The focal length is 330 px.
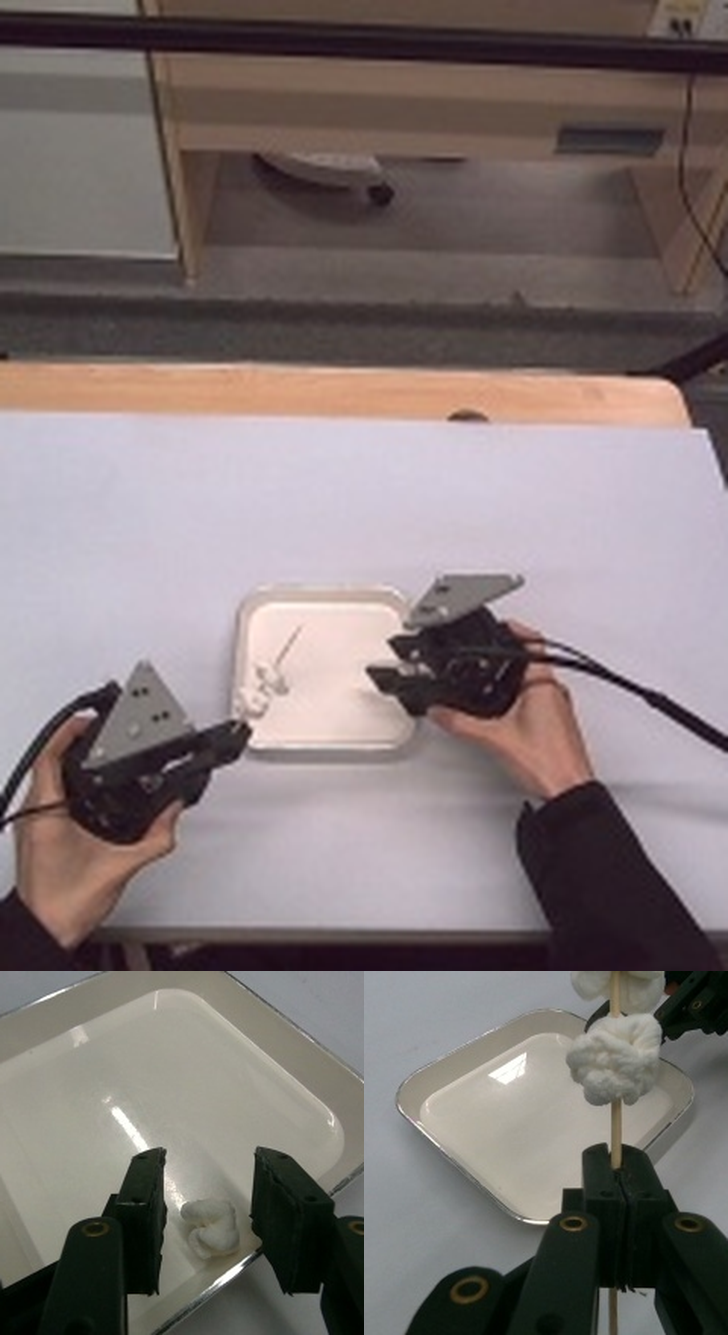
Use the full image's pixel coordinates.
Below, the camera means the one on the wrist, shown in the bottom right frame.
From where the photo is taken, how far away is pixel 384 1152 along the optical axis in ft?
0.678

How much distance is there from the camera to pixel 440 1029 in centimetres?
28.5

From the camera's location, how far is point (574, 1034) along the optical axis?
0.860 ft

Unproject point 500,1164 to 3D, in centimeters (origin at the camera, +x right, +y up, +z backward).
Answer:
(-2.6, -0.7, -19.4)

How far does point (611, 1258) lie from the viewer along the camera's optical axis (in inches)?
3.10

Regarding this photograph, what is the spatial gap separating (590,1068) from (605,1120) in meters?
0.127

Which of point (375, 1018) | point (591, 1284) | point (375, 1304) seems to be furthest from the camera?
point (375, 1018)

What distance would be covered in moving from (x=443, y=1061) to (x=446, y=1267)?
0.138 m

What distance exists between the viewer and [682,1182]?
0.181 metres

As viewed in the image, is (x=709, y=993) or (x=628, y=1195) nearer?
(x=628, y=1195)

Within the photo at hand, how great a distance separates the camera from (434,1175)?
0.637 ft

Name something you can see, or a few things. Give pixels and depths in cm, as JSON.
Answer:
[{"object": "fluffy white marshmallow", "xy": [616, 1056], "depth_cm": 8.4}, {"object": "thin wooden skewer", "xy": [616, 1128], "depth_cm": 9.6}]

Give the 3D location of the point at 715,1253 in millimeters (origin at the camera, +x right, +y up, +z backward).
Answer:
(32, -19, -59)

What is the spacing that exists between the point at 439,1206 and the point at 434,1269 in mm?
34

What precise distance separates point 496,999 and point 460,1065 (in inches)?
4.51

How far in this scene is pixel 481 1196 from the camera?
184mm

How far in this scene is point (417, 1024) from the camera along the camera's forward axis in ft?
0.953

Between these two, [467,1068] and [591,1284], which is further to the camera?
[467,1068]
